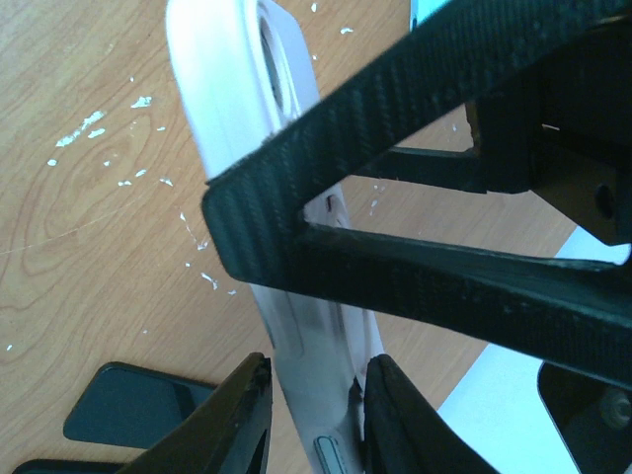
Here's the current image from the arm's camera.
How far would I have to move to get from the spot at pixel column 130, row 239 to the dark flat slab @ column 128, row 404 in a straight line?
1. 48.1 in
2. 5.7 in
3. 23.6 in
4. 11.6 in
2
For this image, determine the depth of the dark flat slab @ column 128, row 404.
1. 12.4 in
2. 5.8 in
1
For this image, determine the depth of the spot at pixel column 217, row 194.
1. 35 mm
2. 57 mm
2
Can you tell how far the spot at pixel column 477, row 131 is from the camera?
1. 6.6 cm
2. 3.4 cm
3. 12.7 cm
3
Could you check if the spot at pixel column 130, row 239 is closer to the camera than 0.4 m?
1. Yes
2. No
1
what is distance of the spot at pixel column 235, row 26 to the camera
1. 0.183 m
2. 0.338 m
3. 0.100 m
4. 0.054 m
4
